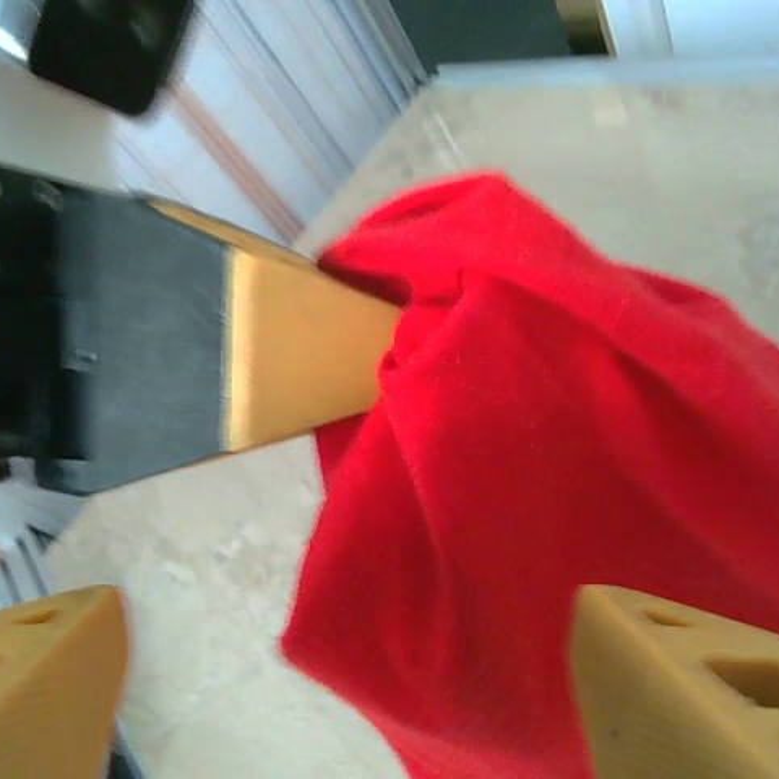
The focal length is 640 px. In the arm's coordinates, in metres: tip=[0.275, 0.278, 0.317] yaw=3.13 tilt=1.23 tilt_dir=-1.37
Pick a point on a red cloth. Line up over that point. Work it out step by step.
Red cloth: at (581, 422)
Where the gripper would land: (430, 666)
Gap right in the image ~ 0.037 m
Gap up in the image ~ 0.037 m
Image right, in the arm's axes = (cos(yaw), sin(yaw)) = (cos(3.13), sin(3.13)) = (-1.000, 0.012)
Image up, in the arm's axes = (-sin(yaw), cos(yaw)) = (-0.012, -1.000)
Move = gap right * image right + gap up * image up = 0.037 * (-1.000, 0.012) + 0.037 * (-0.012, -1.000) = (-0.037, -0.037) m
Goal = tip + move = (0.275, 0.278) + (-0.037, -0.037) = (0.238, 0.241) m
Length of the move = sqrt((-0.037)**2 + (-0.037)**2) = 0.052 m
Lined up before moving (within 0.02 m)? 0.052 >= 0.02, so no
